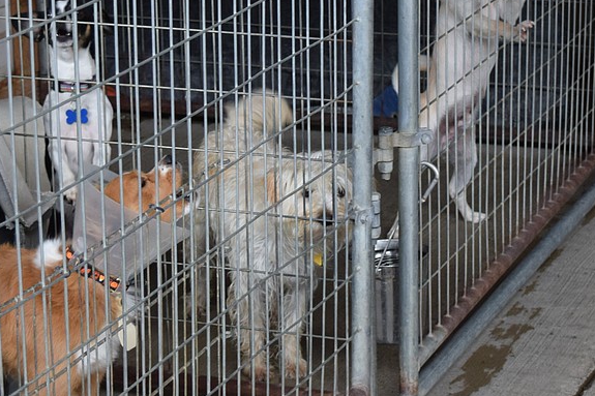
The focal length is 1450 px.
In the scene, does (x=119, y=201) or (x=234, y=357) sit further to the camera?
(x=234, y=357)

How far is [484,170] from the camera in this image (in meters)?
4.55

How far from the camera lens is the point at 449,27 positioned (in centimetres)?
414

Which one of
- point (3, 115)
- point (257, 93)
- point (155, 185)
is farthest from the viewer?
point (3, 115)

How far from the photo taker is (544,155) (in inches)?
187

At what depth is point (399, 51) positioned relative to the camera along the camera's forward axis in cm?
339

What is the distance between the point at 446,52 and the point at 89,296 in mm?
1616

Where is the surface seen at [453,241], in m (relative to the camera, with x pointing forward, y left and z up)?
(4.51, -0.49, -0.13)

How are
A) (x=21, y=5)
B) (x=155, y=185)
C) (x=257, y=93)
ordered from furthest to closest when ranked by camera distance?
(x=21, y=5) > (x=257, y=93) > (x=155, y=185)

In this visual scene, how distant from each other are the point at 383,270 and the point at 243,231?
2.16ft

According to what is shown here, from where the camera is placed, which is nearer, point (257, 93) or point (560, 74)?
point (257, 93)

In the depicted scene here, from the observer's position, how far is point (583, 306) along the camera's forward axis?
4.21 meters

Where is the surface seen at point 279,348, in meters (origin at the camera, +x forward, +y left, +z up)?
(3.62, 0.04, -0.37)

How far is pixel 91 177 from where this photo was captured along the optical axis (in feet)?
7.75

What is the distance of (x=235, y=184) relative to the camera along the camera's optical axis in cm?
338

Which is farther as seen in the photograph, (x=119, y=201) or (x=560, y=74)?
(x=560, y=74)

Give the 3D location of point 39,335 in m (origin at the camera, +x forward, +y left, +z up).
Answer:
(2.96, 0.52, -0.28)

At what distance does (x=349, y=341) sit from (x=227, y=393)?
0.34 m

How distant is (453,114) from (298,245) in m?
1.19

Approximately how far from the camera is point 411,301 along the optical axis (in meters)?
3.56

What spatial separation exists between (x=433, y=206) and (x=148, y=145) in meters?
2.70

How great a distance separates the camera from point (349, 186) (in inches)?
135

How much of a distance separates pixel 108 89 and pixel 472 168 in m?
1.23
